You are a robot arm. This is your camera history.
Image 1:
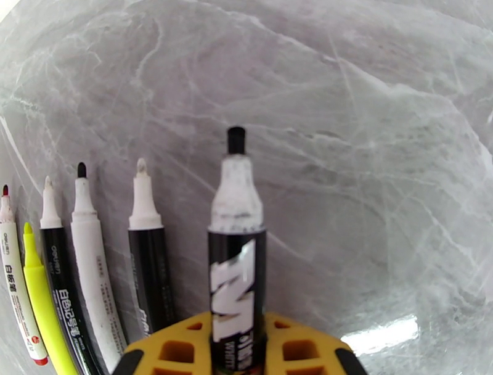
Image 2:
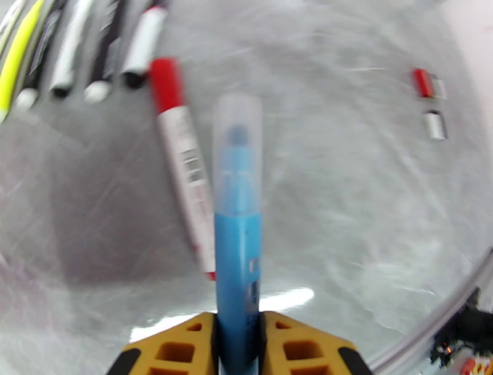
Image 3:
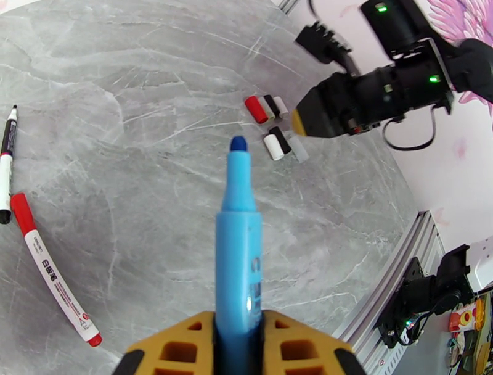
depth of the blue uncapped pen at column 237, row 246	0.08 m
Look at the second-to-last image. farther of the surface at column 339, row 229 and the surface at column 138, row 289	the surface at column 339, row 229
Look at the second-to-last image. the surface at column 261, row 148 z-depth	0.18 m
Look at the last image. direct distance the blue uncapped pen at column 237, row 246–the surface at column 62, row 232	0.19 m
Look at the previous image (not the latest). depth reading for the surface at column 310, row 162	0.19 m
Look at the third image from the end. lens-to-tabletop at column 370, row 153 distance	0.09 m
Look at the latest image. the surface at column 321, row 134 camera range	0.27 m
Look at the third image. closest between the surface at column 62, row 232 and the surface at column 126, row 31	the surface at column 62, row 232
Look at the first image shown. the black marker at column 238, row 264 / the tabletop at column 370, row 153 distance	0.07 m
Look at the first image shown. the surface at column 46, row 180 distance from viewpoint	0.10 m
